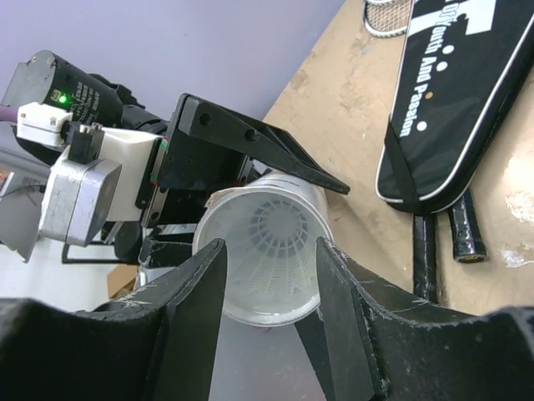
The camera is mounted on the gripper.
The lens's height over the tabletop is 14.1 in.
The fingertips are 10.3 in off the tabletop.
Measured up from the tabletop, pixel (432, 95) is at 1.7 in.
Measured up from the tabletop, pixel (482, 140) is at 1.5 in.
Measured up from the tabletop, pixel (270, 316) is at 9.9 in.
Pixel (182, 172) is 11.0 in above the tabletop.
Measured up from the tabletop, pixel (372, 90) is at 0.0 in.
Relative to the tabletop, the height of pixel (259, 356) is 0.0 in.
